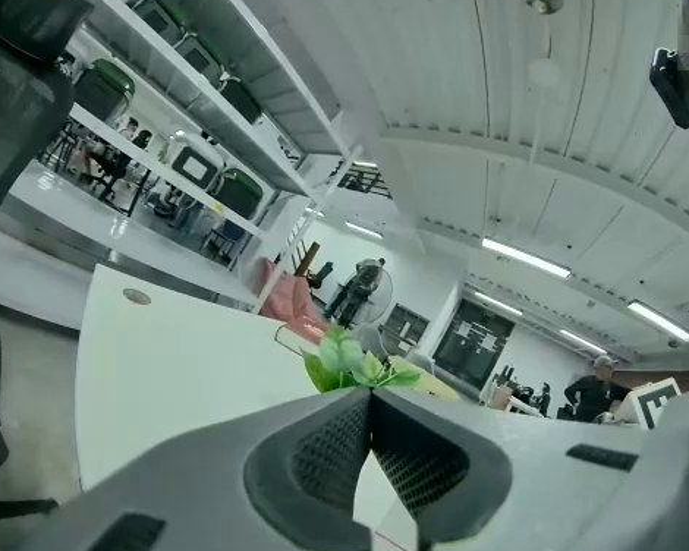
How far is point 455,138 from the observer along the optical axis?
5.849 feet

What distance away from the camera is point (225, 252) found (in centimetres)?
383.5

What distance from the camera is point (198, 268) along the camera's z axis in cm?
128.6

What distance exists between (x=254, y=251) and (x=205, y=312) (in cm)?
140.7

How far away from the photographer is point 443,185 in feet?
8.886

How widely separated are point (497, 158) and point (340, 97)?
1651mm

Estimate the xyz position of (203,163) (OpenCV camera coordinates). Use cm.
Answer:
(-76.2, -59.5, 101.5)

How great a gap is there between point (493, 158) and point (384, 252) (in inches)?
138.24

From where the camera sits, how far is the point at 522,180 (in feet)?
5.832

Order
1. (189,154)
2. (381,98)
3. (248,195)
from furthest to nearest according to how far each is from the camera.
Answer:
(381,98)
(248,195)
(189,154)

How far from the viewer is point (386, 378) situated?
0.887 feet

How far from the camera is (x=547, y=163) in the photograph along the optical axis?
50.10 inches

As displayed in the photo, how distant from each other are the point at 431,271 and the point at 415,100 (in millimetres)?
3372

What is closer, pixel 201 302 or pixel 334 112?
pixel 201 302

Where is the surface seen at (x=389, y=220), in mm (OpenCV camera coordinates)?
(974, -1221, 4713)

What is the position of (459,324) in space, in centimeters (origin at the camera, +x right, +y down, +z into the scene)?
(265.7, 114.7, 463.7)

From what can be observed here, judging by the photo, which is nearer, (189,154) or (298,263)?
(189,154)

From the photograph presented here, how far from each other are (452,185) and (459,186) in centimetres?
10.5

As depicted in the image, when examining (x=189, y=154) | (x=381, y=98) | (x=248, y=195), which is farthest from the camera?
(x=381, y=98)

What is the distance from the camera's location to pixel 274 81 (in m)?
1.093

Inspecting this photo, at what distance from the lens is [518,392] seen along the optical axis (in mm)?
3110

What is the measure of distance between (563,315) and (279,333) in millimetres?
5676
